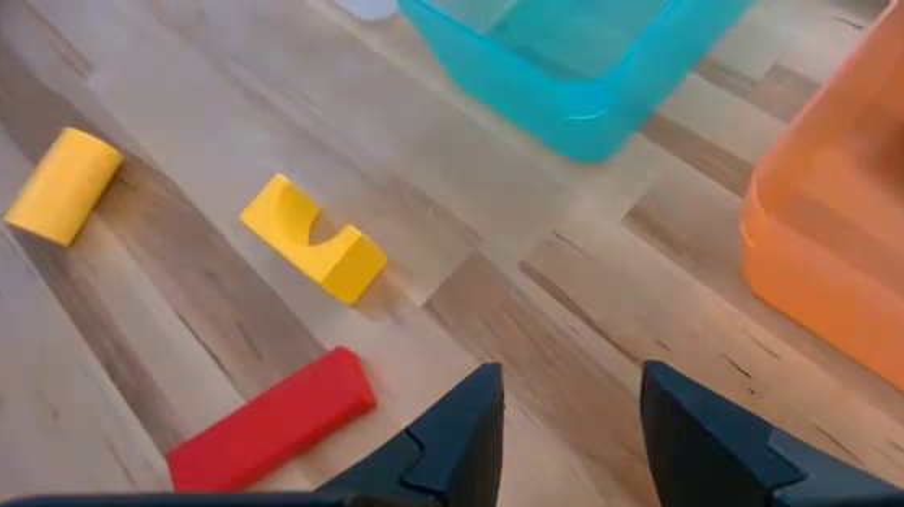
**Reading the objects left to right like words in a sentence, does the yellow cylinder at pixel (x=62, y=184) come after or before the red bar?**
before

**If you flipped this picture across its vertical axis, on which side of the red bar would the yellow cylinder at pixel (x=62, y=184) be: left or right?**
right

